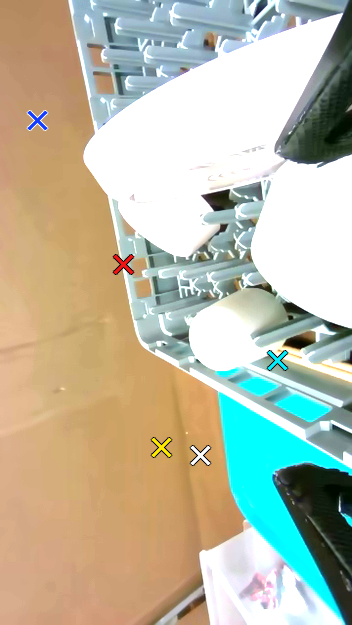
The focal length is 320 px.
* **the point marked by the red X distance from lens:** 468 millimeters
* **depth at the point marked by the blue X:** 486 millimeters
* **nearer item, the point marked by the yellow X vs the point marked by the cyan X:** the point marked by the cyan X
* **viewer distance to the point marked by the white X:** 668 millimeters
